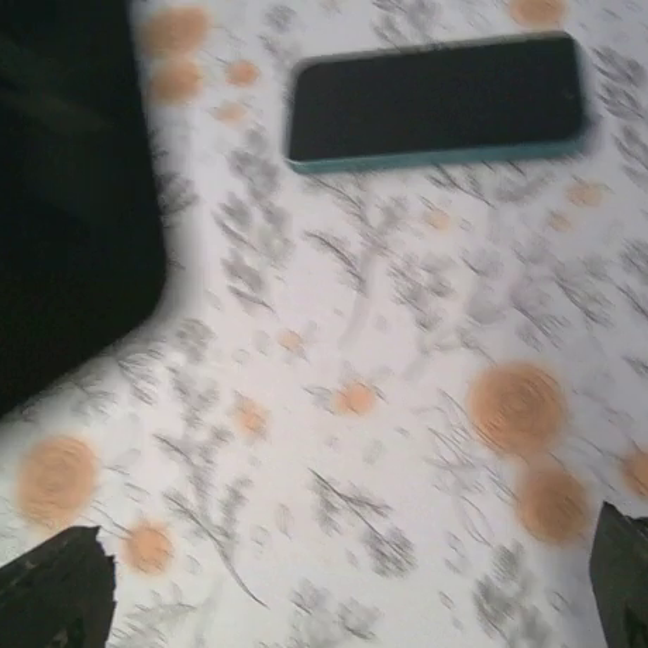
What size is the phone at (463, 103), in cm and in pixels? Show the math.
True span ≈ 14.4 cm
Opposite edges: (290, 121), (583, 92)
Span in the image = √((583 - 290)² + (121 - 92)²) = 294 px
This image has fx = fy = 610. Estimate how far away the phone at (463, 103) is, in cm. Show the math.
Distance = focal length · true span / span in the image = 610 · 14.4 / 294 = 29.9 cm
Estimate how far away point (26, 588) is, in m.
0.07
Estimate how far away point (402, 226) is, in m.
0.29
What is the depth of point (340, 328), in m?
0.27
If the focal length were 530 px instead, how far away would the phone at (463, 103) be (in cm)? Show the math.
Distance = focal length · true span / span in the image = 530 · 14.4 / 294 = 26.0 cm
